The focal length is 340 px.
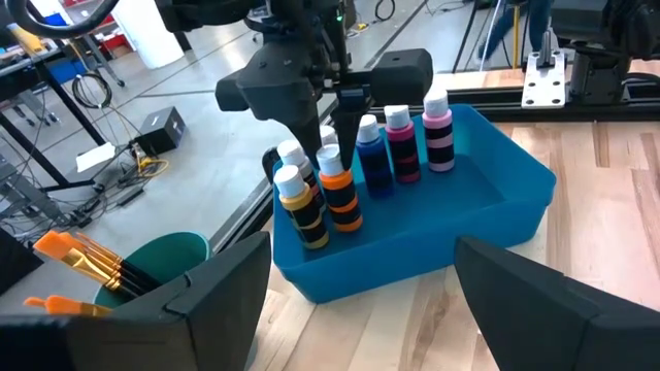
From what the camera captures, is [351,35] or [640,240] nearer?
[640,240]

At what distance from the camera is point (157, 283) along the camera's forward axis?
268mm

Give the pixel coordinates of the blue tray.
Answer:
(495, 196)

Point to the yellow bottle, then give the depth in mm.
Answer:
[300, 202], 338 mm

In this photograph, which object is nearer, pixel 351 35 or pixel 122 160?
pixel 122 160

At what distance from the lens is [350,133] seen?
30.2cm

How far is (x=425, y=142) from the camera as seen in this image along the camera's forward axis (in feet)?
1.339

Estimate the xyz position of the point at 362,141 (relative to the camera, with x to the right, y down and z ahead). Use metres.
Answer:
(0.033, -0.053, 0.377)

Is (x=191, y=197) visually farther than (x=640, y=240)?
Yes

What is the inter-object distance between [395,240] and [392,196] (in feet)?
0.475

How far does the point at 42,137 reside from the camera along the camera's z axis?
384.9cm

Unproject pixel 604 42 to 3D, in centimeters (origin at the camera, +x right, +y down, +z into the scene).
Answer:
(29.9, -16.0, 36.3)

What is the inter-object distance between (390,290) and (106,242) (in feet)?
7.483

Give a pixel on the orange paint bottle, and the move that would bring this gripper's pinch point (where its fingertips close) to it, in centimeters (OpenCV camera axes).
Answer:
[340,191], offset (-0.2, -1.6, 23.3)

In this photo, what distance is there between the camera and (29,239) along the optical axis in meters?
2.197

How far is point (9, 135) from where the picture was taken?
99.44 inches

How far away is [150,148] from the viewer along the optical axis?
2855 mm

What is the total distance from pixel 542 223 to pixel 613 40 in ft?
0.717

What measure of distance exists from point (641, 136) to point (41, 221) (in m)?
3.147

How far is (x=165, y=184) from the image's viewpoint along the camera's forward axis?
2441 mm
